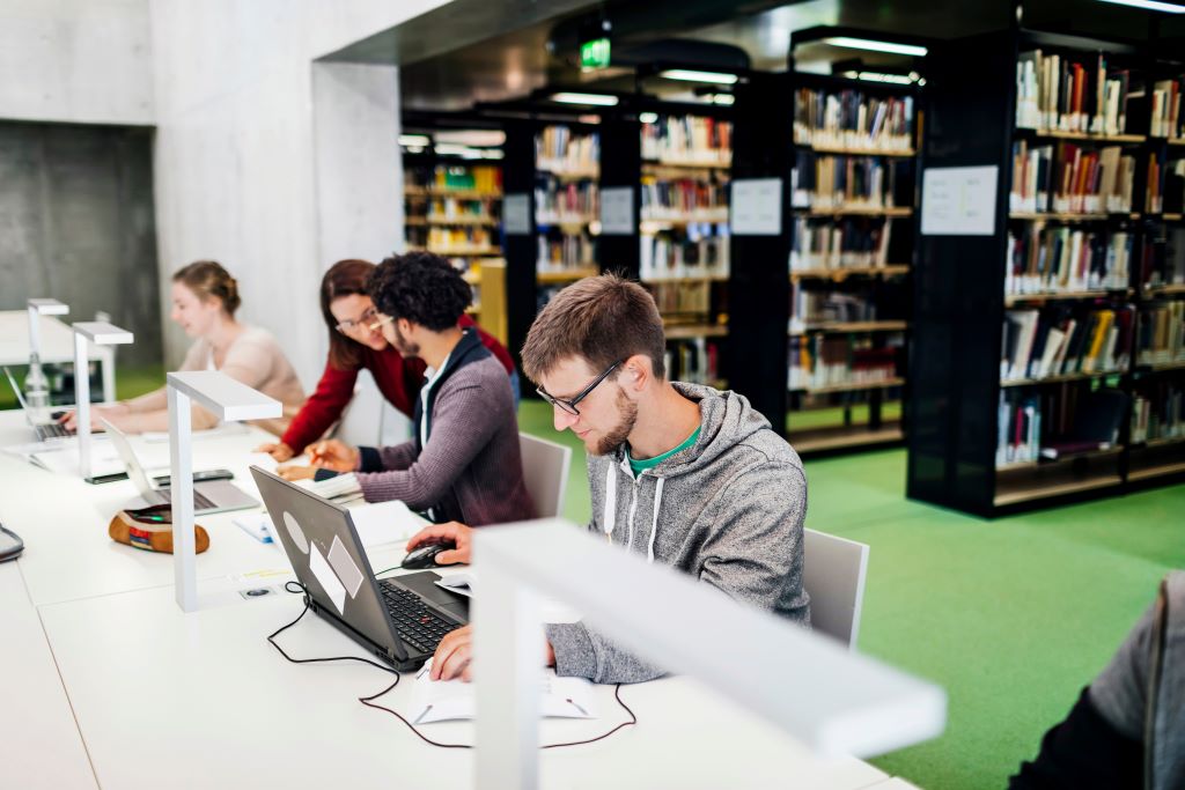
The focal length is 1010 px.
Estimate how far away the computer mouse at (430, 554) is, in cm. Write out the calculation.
Endpoints: (400, 564), (454, 547)
Real span ≈ 12.0 cm
Span in pixels = √((454 - 400)² + (564 - 547)²) = 57 px
Depth = focal length × real span / span in pixels = 1010 × 12.0 / 57 = 212.6 cm
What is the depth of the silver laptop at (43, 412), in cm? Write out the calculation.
Endpoints: (8, 368), (48, 440)
Real span ≈ 29.9 cm
Span in pixels = √((48 - 8)² + (440 - 368)²) = 82 px
Depth = focal length × real span / span in pixels = 1010 × 29.9 / 82 = 368.3 cm
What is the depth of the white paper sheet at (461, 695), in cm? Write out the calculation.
Endpoints: (411, 693), (592, 687)
Real span ≈ 26.4 cm
Span in pixels = √((592 - 411)² + (693 - 687)²) = 181 px
Depth = focal length × real span / span in pixels = 1010 × 26.4 / 181 = 147.3 cm
